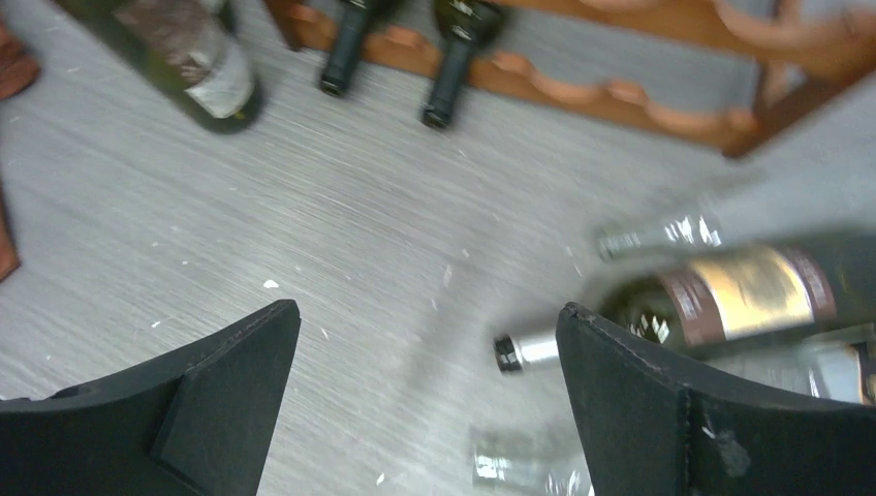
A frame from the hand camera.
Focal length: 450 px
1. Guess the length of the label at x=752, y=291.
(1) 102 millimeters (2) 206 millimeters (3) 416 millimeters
1
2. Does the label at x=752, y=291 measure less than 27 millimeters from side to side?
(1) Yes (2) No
2
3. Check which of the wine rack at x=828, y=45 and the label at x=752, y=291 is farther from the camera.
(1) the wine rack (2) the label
2
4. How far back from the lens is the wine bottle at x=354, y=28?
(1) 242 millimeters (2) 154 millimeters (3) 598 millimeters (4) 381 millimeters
4
